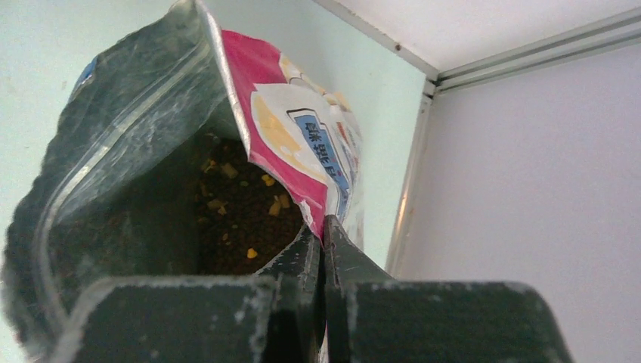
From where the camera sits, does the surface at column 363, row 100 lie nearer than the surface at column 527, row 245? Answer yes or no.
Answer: no
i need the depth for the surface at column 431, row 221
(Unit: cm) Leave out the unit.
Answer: 58.8
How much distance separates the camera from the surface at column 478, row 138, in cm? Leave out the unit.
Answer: 55.4
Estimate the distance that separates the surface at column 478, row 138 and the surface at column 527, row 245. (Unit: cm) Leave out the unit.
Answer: 19.7
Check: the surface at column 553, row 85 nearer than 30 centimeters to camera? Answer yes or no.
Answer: no
